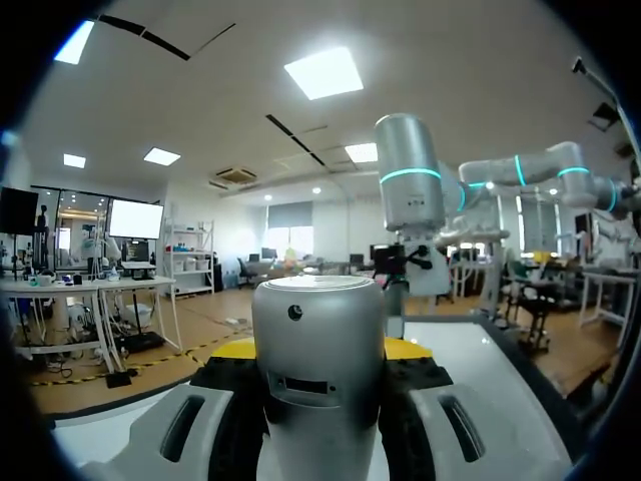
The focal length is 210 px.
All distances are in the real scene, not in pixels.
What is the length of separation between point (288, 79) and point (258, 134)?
3.785ft

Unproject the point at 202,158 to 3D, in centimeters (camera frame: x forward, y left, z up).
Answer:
(301.4, 212.7, 154.5)

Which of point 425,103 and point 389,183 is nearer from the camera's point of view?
point 389,183

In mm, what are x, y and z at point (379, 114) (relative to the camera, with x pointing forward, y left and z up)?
(2151, -652, 1611)

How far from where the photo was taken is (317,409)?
61mm

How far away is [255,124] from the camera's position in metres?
2.308

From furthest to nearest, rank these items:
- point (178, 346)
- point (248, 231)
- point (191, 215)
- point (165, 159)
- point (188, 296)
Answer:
point (248, 231) → point (191, 215) → point (188, 296) → point (165, 159) → point (178, 346)

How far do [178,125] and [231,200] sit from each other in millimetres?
3372

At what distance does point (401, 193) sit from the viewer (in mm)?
271

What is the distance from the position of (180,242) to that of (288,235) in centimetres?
272.3

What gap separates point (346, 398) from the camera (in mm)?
62

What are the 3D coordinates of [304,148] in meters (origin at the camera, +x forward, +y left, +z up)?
(3.082, 0.319, 1.558)

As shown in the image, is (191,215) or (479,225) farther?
(191,215)

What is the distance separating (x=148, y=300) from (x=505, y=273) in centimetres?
699.8

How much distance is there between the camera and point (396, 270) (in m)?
0.273

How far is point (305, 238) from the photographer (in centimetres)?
525.3

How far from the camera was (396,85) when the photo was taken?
5.211ft

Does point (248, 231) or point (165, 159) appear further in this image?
point (248, 231)

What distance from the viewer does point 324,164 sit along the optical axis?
3722 millimetres

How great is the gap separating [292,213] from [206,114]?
3.628 metres

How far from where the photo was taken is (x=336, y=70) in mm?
1380

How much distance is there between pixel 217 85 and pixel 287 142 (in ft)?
4.904

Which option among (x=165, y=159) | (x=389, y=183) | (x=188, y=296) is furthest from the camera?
(x=188, y=296)
